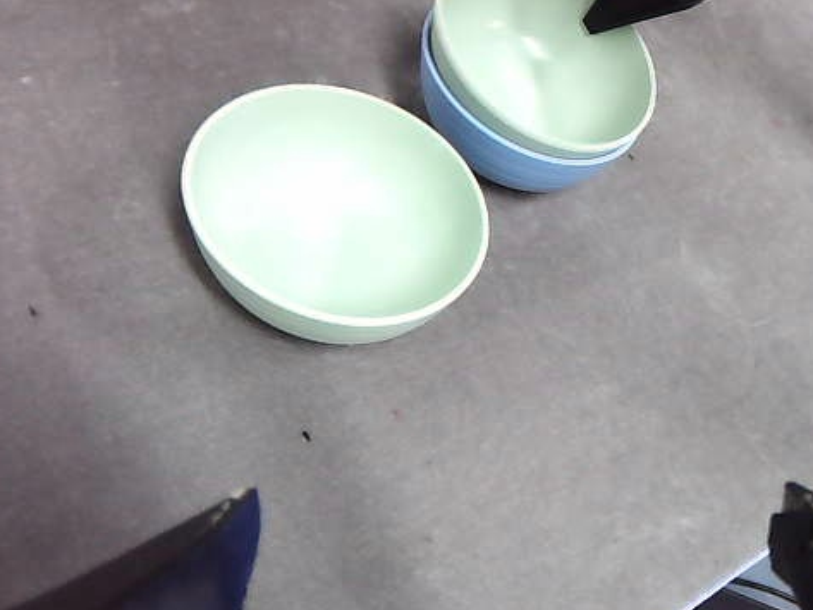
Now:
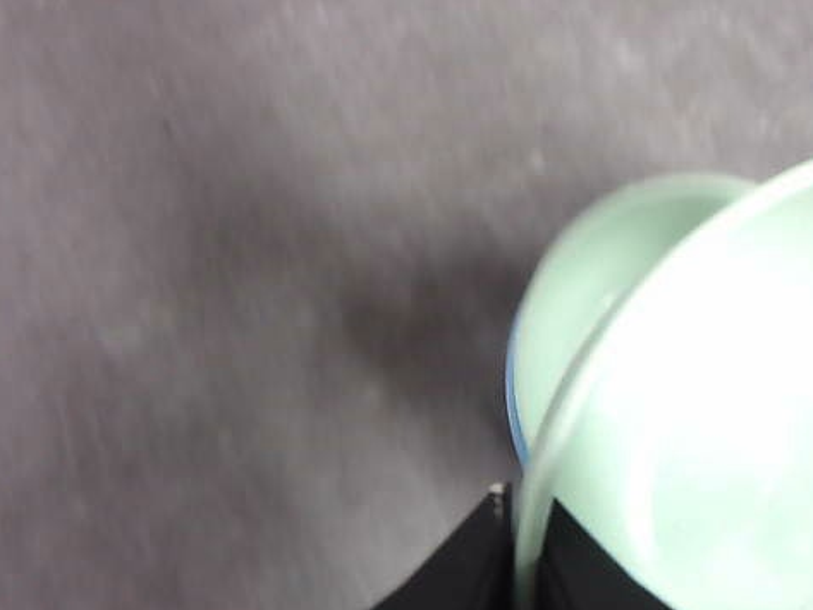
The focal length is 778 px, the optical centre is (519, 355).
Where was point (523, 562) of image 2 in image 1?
on the gripper
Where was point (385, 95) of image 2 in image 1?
out of view
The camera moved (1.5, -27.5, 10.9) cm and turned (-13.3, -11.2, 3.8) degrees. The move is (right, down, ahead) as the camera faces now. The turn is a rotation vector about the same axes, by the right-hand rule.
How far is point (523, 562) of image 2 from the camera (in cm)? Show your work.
Same point in image 1: it moves with the camera, so can't triangulate
Depth ≈ 10.9 cm
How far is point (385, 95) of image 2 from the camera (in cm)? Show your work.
Same point in image 1: out of view, so can't triangulate
Depth ≈ 36.3 cm
